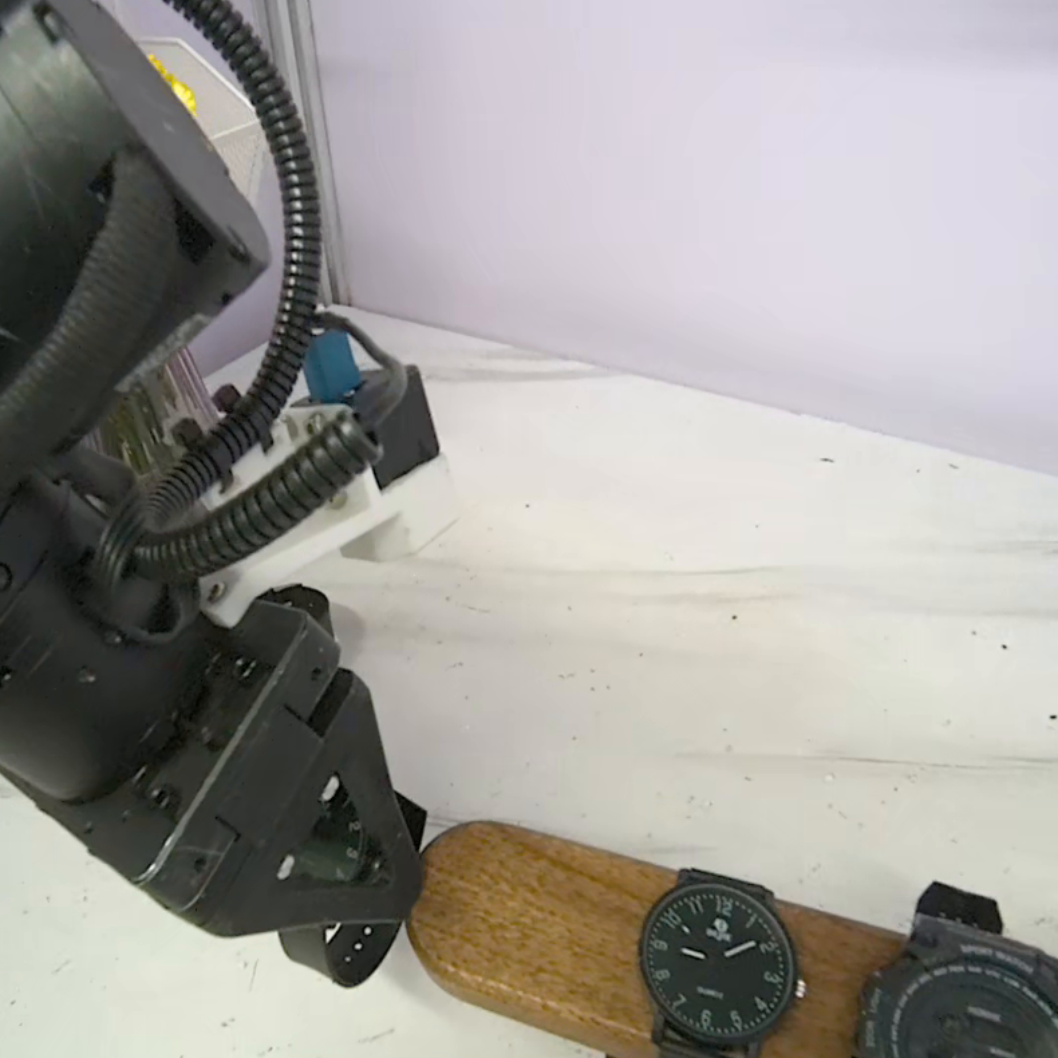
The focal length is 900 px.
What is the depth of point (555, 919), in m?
0.258
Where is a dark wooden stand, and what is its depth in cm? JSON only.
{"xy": [529, 908], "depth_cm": 26.1}
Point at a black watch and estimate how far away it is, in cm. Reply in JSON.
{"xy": [717, 947], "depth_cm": 23.9}
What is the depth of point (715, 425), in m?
0.606
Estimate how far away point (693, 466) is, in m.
0.573
